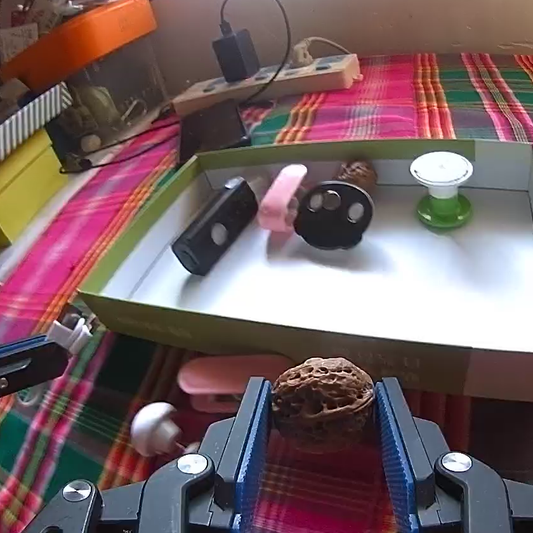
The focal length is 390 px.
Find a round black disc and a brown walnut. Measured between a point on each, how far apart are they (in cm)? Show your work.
Round black disc: at (334, 216), depth ≈ 21.4 cm
Brown walnut: at (322, 401), depth ≈ 10.8 cm
Offset across the image ≈ 7.3 cm
Depth offset = 21.4 − 10.8 = 10.6 cm
Distance = √(offset across the image² + depth offset²) = √(7.3² + 10.6²) = 12.9 cm
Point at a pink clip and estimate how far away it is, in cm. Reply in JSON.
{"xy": [281, 204], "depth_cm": 22.5}
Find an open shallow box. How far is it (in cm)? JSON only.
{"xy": [511, 362], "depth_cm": 11.9}
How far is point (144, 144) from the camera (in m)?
0.45
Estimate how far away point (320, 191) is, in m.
0.22
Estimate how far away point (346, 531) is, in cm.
12.0
